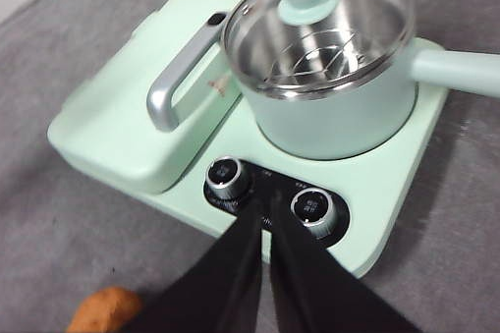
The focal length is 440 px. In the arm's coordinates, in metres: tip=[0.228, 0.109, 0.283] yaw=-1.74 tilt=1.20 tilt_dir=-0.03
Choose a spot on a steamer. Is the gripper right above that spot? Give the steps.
Steamer: at (336, 111)
Spot straight below the gripper: below the image
Offset right in the image ≈ 0.012 m
Offset up in the image ≈ 0.168 m
Image right, in the arm's axes = (cos(yaw), sin(yaw)) = (cos(-1.74), sin(-1.74)) = (-0.168, -0.986)
Image up, in the arm's axes = (-sin(yaw), cos(yaw)) = (0.986, -0.168)
Move = offset right * image right + offset up * image up = 0.012 * (-0.168, -0.986) + 0.168 * (0.986, -0.168) = (0.164, -0.040) m
Goal = tip + move = (0.228, 0.109) + (0.164, -0.040) = (0.392, 0.069) m
Distance to move = sqrt(0.164^2 + (-0.040)^2) = 0.169 m
Lined up (within 0.02 m)? 0.169 >= 0.02, so no
